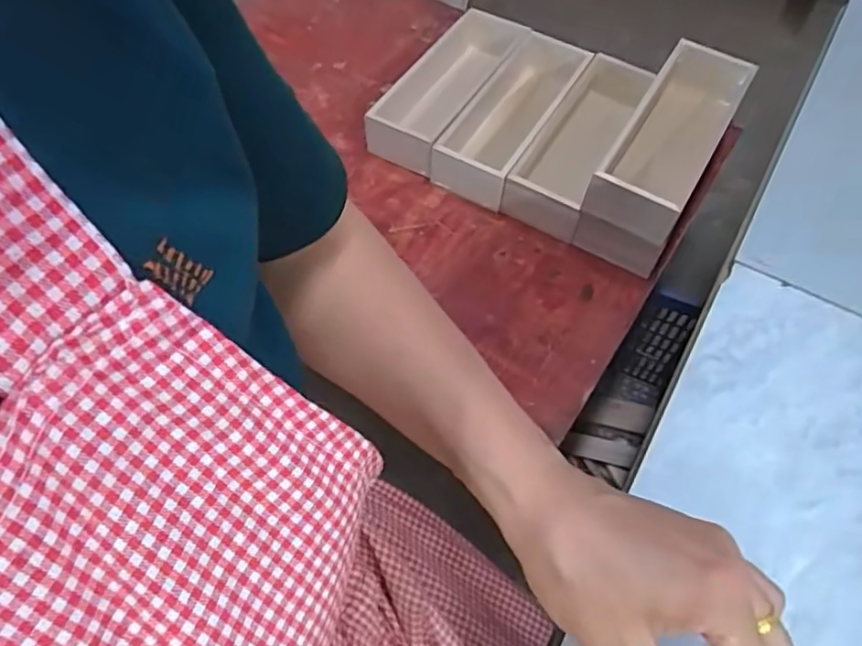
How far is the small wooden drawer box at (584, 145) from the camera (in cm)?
80.8
